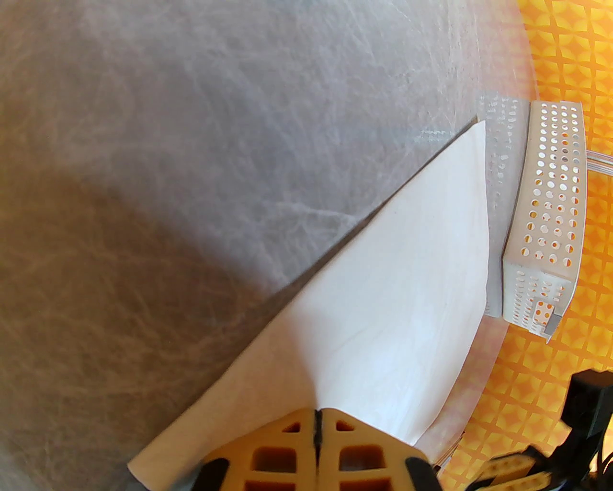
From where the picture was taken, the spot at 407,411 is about 6.2 inches away.
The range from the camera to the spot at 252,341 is 2.7 inches.
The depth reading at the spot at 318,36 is 2.4 inches.
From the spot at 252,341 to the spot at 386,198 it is 2.2 inches.
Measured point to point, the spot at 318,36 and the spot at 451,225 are 4.1 inches apart.
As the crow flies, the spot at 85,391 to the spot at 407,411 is 6.3 inches.
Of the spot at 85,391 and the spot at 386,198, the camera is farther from the spot at 386,198.
